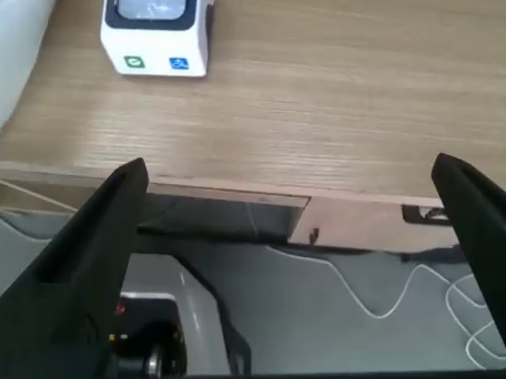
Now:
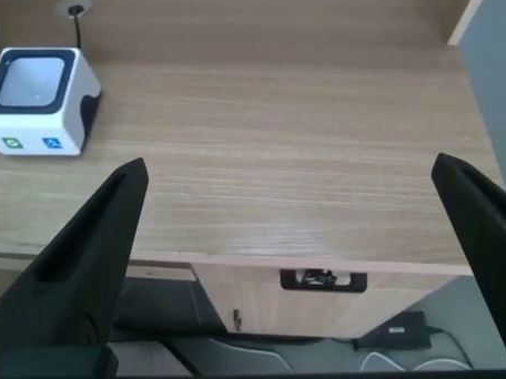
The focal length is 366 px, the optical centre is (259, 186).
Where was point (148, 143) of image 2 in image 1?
[274, 64]
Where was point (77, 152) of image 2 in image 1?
[202, 73]
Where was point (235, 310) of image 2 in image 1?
[316, 229]
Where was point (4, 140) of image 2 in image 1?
[126, 58]
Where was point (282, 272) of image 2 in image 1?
[404, 207]
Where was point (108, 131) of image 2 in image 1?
[230, 48]
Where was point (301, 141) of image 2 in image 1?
[448, 67]
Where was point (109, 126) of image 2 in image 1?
[231, 42]
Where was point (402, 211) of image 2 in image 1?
out of view
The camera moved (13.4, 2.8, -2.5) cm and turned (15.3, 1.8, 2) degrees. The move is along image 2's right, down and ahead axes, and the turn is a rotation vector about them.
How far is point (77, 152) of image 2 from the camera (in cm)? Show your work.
Same point in image 1: (202, 73)
Lens distortion: small
Without the rotation = (202, 73) rotated by (-15.3, -1.8, -2) degrees = (191, 176)
Parallax in x = 191 - 77 = 114 px
Pixels from centre = 191 - 259 = -68 px
Depth = (focal length · move right - pixels from centre · move ahead) / parallax = (366 · 13.4 - (-68) · (-2.5)) / 114 = (4904.4 - 170) / 114 = 4734.4 / 114 = 41.5 cm
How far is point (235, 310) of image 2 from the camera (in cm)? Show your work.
Same point in image 1: (316, 229)
Lens distortion: small
Without the rotation = (316, 229) rotated by (-15.3, -1.8, -2) degrees = (311, 331)
Parallax in x = 311 - 235 = 76 px
Pixels from centre = 311 - 259 = 52 px
Depth = (focal length · move right - pixels from centre · move ahead) / parallax = (366 · 13.4 - 52 · (-2.5)) / 76 = (4904.4 - (-130)) / 76 = 5034.4 / 76 = 66.2 cm
